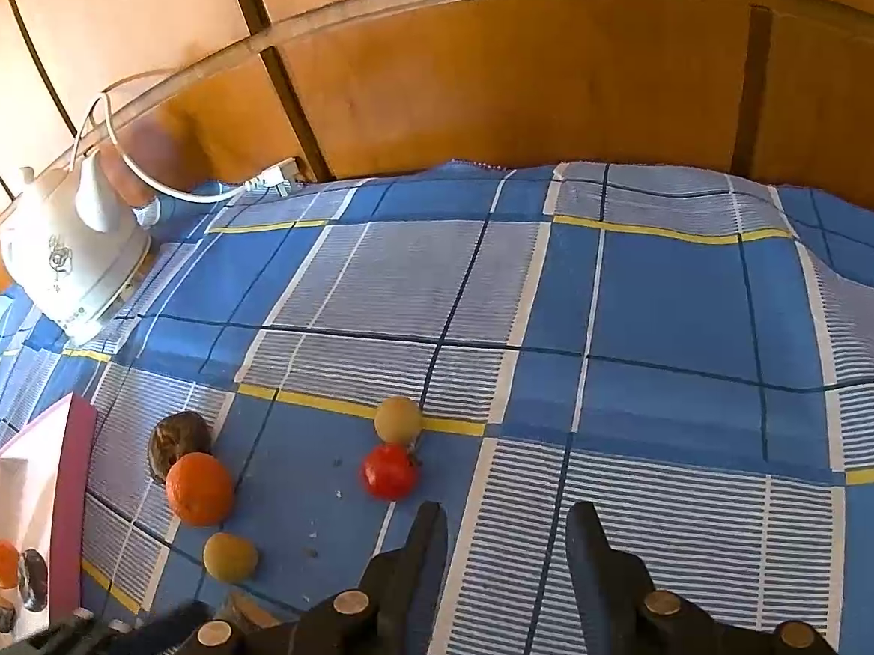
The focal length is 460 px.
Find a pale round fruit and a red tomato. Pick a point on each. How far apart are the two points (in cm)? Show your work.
Pale round fruit: at (396, 421), depth: about 21.3 cm
Red tomato: at (388, 468), depth: about 19.7 cm
Offset in the image plane: about 2.0 cm
Depth offset = 21.3 - 19.7 = 1.6 cm
Straight-line distance = sqrt(offset in the image plane^2 + depth offset^2) = sqrt(2.0^2 + 1.6^2) = 2.6 cm
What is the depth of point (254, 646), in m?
0.067
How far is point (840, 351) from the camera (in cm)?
19.5
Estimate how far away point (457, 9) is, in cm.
24.5
